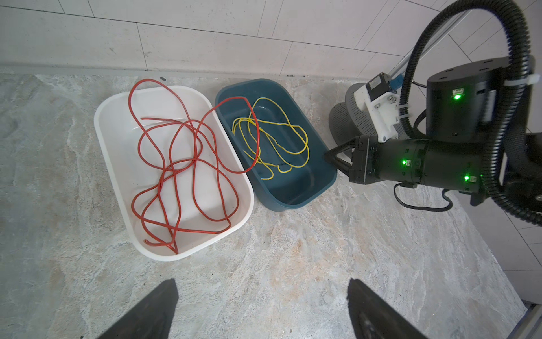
Can you tell me whether the white tray at column 132, row 175 is within 20cm of the gripper's fingertips in a straight line? Yes or no?
Answer:
no
In which horizontal direction in the image should the gripper be moved to line up with the blue bin at column 284, row 192?
Answer:
right
